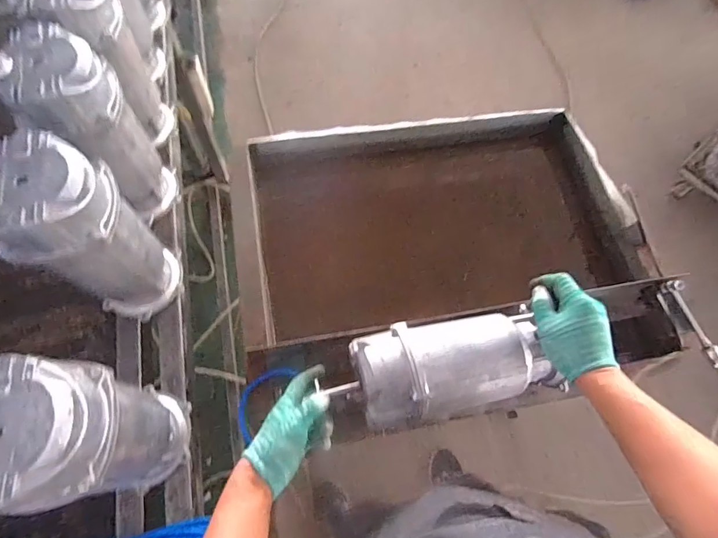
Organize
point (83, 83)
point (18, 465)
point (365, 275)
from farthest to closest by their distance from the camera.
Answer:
point (365, 275) > point (83, 83) > point (18, 465)

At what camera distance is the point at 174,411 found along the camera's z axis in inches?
24.63

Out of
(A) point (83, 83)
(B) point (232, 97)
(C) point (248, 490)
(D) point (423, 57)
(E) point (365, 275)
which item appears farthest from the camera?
(D) point (423, 57)

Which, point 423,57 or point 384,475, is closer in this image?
point 384,475

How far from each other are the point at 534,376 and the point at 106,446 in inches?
21.04

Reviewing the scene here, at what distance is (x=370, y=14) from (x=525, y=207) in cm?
191.8

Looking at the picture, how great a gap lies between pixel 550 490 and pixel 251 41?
227.8 centimetres

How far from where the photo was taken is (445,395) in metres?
0.56

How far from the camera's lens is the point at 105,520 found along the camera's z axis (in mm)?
596

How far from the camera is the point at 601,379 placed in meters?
0.47

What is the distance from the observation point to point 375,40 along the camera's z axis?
2291 mm

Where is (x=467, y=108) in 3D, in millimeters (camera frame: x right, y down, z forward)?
(522, -767, 2021)

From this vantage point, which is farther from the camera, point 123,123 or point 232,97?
point 232,97

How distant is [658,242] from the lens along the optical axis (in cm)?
213.8

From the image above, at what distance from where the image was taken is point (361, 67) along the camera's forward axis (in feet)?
7.15

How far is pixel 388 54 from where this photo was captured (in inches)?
87.96

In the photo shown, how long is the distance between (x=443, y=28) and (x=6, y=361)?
2549 millimetres

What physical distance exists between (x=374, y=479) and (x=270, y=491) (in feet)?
3.34

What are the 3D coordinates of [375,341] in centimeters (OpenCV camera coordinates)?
(2.3, 10.2, 59.3)

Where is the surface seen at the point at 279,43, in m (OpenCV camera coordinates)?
(-0.404, -1.142, 2.141)

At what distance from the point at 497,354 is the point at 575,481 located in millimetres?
1042

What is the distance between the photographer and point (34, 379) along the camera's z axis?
1.208ft

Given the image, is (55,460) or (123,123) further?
(123,123)
